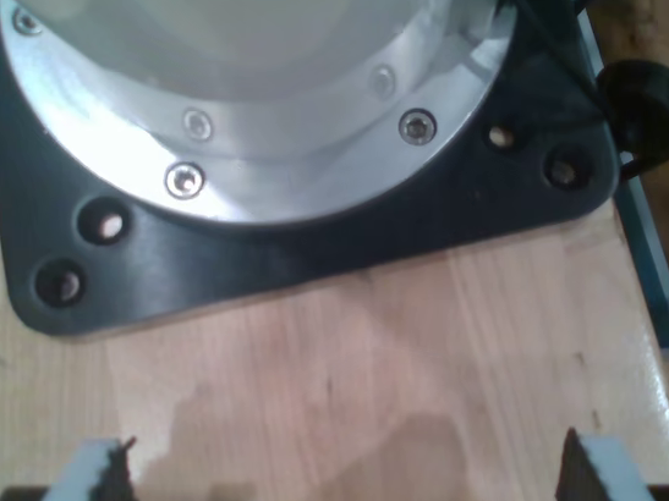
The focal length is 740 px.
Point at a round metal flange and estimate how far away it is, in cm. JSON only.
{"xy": [273, 180], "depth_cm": 17.0}
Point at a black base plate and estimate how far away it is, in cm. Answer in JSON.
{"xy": [173, 265], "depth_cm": 17.9}
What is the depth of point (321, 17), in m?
0.121
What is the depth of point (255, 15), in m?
0.114
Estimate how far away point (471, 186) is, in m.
0.182
